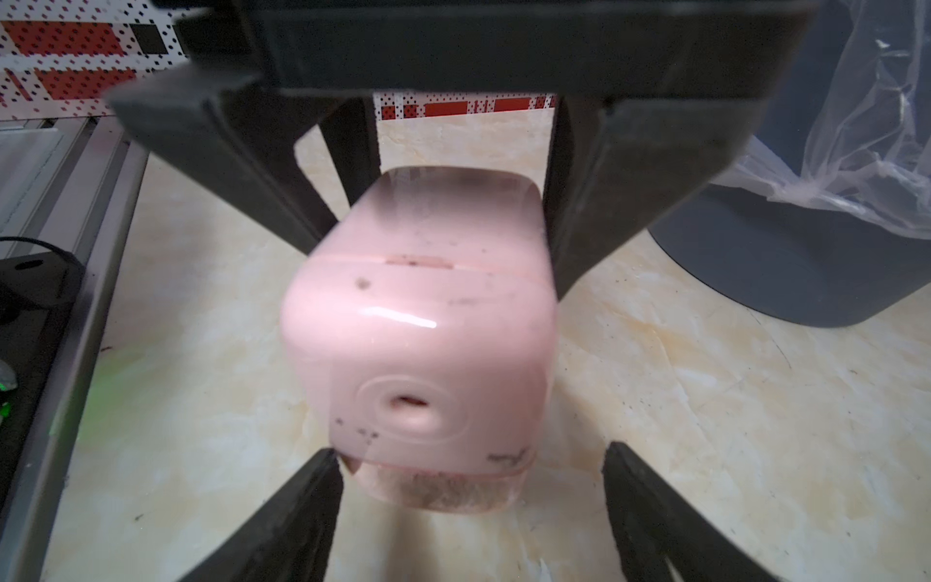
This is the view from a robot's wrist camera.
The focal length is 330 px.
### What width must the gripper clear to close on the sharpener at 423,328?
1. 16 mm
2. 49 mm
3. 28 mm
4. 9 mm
2.

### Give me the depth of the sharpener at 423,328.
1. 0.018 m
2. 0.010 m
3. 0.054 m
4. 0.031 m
3.

